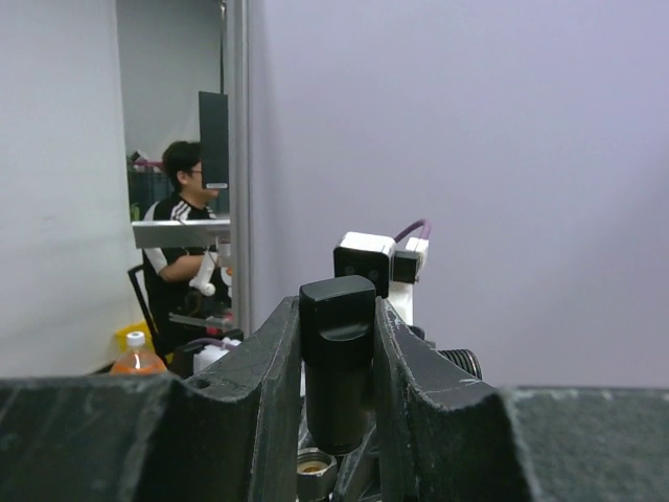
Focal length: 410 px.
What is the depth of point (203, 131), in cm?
97.1
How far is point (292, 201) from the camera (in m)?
0.708
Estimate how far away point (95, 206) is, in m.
2.386
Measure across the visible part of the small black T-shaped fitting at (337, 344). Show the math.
Actual size ≈ 6.4 cm
Edges: (337, 278), (337, 454)
Apparent size = 454 - 278 = 176 px
